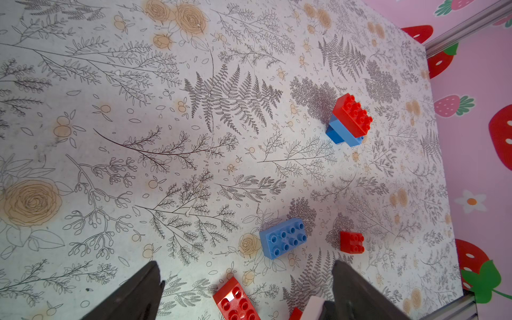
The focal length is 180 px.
If horizontal pixel positions are counted from the image's left edge, is the long blue lego brick at (352, 141)'s value larger or smaller than the gripper's?
larger

Is it false that the long blue lego brick at (352, 141) sits right of the photo's centre?
no

